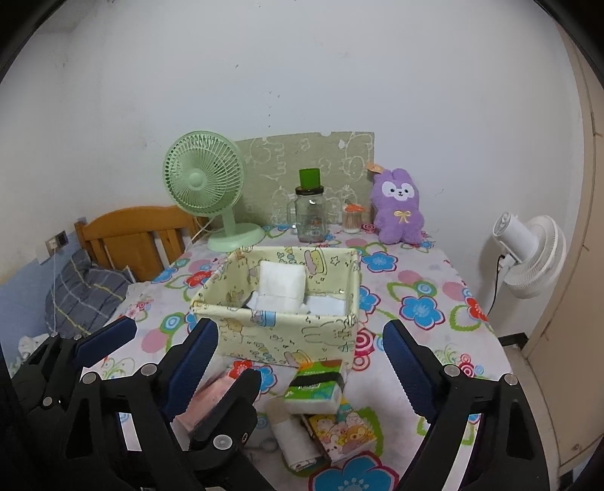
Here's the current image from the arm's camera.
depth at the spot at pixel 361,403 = 22.3 centimeters
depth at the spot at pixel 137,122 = 61.4 centimeters
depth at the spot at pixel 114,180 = 73.7 centimeters
